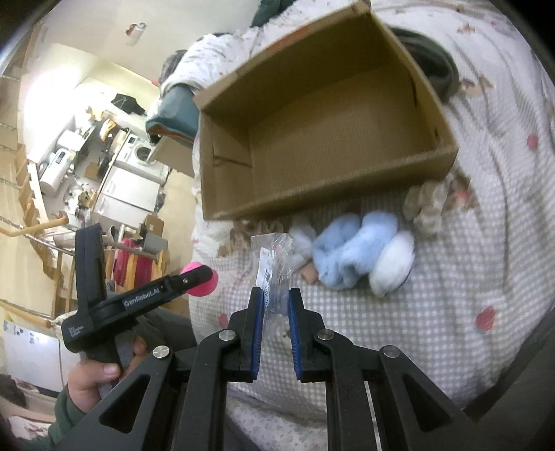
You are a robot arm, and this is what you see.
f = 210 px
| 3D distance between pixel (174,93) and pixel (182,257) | 50.6 in |
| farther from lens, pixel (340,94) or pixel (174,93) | pixel (174,93) |
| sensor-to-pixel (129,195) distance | 85.1 in |
